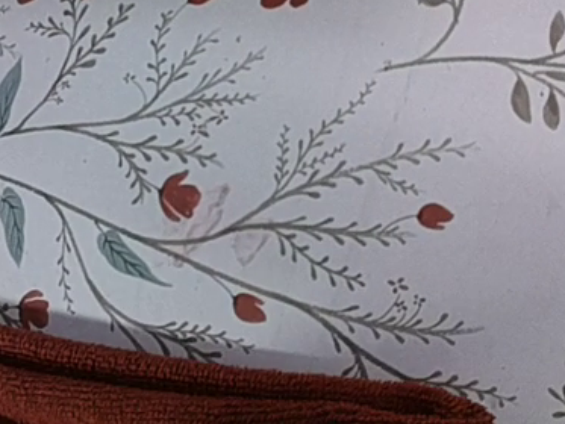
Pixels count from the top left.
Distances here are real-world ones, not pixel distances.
From the point at column 438, row 37 to the point at column 486, row 361 it is 2.8 inches.
The point at column 199, row 76 sits deeper in the scene than the point at column 486, row 361, by 1.1 inches.
Seen from the camera, the point at column 117, row 323 lies at a depth of 4.7 inches.
The 3D distance between the point at column 503, row 196 and the point at column 306, row 43 comes to 2.2 inches.
In camera coordinates, the point at column 438, row 37 has a depth of 4.3 inches.
The actual distance between the point at column 117, row 323 and the point at column 199, row 76 is close to 2.5 inches.
From where the picture was taken, the point at column 503, row 196 is about 4.0 inches away.
The distance between the camera and the point at column 221, row 306 comes out to 4.5 inches.
